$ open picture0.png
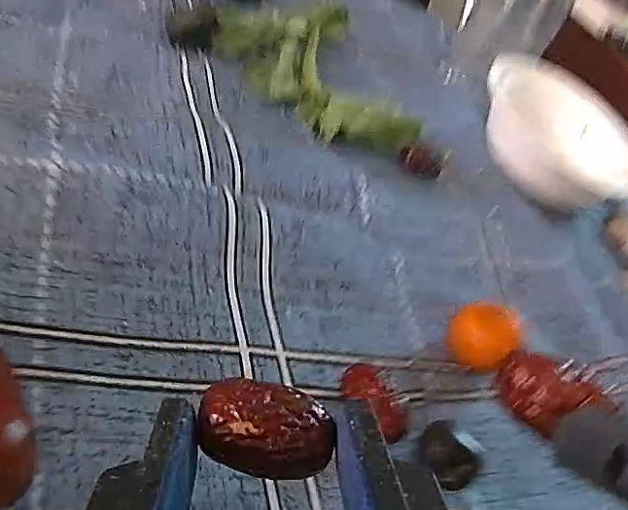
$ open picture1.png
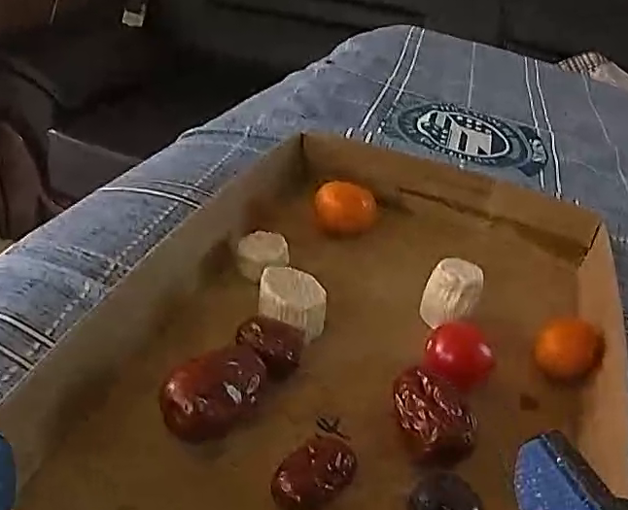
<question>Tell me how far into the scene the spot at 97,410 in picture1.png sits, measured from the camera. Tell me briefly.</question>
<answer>21.8 centimeters.</answer>
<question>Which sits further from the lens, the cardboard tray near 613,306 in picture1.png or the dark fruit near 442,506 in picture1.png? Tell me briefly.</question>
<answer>The cardboard tray is the farther one.</answer>
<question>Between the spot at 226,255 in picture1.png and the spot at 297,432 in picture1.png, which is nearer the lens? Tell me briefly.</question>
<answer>The spot at 297,432 in picture1.png, it seems.</answer>
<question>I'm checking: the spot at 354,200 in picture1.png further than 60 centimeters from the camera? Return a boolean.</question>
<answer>false</answer>
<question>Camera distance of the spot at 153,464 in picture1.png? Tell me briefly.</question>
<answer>Roughly 20.3 centimeters from the viewpoint.</answer>
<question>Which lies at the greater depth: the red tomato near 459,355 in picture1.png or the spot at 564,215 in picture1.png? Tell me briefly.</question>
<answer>The spot at 564,215 in picture1.png.</answer>
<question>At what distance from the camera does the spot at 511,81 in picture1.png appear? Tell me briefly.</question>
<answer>Its depth is about 66.6 centimeters.</answer>
